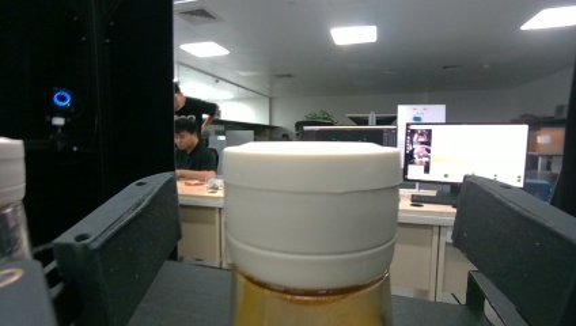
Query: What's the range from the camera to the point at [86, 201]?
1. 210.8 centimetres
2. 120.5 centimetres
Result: 2
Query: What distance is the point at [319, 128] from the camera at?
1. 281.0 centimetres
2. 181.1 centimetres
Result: 2
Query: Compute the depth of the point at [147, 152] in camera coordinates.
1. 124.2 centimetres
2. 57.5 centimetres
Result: 1
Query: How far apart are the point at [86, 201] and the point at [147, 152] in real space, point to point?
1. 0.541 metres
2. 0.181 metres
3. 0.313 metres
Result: 3
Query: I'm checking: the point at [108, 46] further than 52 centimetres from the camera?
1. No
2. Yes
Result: 2
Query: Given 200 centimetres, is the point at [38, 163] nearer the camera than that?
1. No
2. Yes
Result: 2
